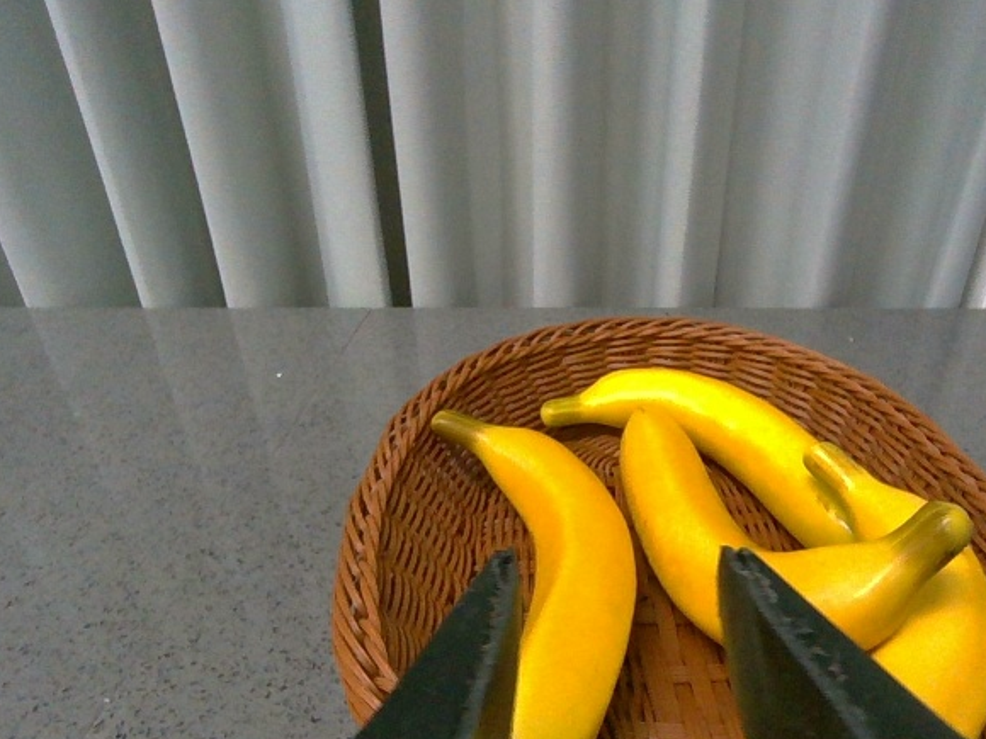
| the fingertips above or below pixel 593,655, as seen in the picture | above |
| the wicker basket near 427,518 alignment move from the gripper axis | 59 mm left, then 125 mm down |
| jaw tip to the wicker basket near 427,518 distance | 215 mm |
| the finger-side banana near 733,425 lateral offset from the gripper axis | 93 mm right |
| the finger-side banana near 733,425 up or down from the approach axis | down |
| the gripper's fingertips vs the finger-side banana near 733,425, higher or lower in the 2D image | lower |
